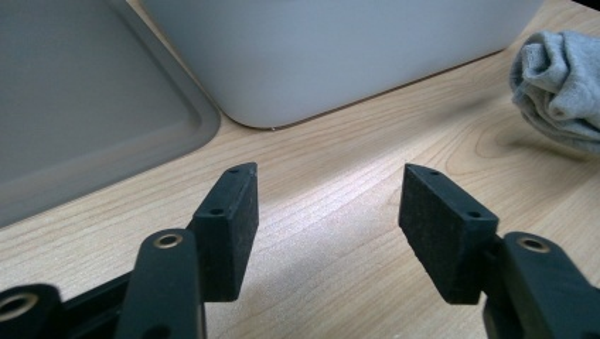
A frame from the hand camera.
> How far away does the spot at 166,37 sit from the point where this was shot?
22.0 centimetres.
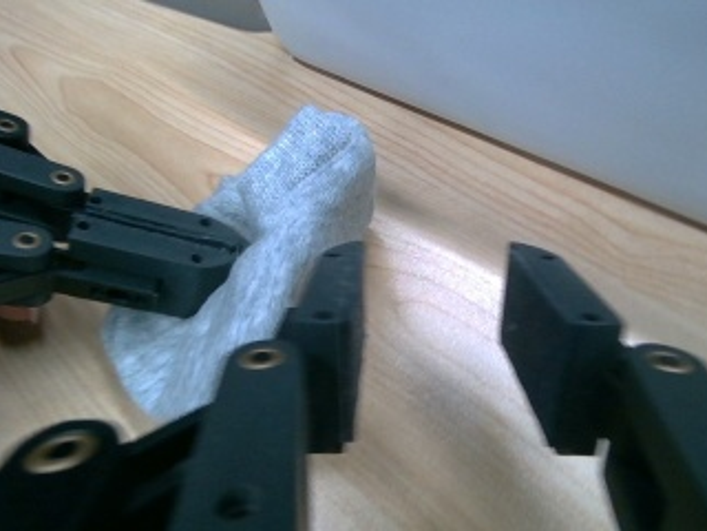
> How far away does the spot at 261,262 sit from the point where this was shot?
10.0 centimetres.
